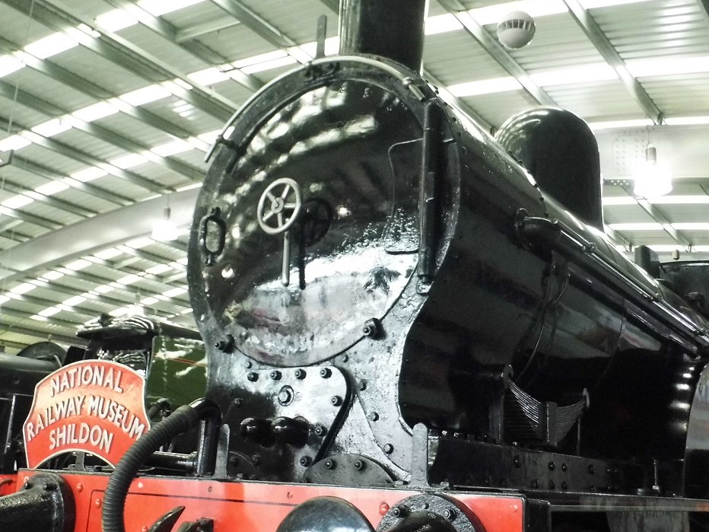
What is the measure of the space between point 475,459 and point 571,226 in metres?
1.08

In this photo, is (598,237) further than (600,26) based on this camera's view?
No

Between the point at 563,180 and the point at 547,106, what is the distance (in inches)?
16.6

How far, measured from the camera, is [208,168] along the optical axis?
115 inches

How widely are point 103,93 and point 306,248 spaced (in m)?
9.56

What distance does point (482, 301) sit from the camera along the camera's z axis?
2300 mm

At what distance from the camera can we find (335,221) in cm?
243

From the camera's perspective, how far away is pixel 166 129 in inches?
470

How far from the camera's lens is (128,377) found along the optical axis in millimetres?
2764

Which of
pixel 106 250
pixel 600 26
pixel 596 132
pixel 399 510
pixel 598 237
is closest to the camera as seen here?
pixel 399 510

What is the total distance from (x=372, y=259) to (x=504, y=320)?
0.48m

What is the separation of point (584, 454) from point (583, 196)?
3.87ft

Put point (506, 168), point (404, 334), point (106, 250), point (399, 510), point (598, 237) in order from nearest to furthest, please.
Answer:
point (399, 510) → point (404, 334) → point (506, 168) → point (598, 237) → point (106, 250)

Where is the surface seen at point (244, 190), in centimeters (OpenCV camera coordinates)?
(-39, -27, 277)

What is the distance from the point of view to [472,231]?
2.22 m

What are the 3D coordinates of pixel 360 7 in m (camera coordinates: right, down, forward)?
(0.03, -0.96, 2.90)

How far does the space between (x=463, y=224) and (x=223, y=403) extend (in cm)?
102

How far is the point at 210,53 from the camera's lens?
9.77m

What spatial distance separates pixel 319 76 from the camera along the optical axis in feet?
8.83

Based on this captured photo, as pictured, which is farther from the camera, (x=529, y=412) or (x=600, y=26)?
(x=600, y=26)

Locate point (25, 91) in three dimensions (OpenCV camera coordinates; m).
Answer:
(-4.66, -2.47, 11.23)

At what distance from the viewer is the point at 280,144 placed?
2.72 meters

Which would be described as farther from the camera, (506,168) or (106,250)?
(106,250)
